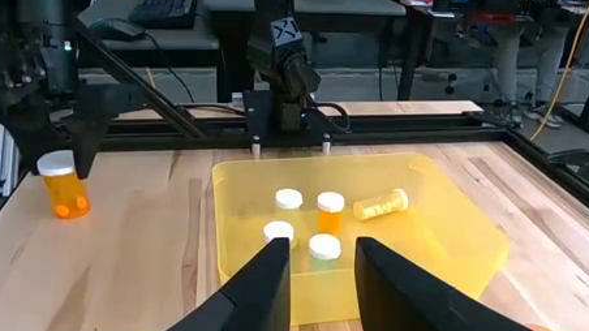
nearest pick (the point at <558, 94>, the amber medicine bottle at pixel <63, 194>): amber medicine bottle at pixel <63, 194>
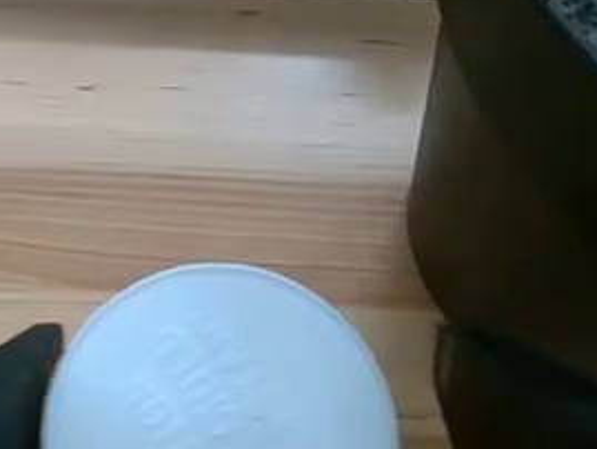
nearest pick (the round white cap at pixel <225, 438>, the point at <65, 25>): round white cap at pixel <225, 438>
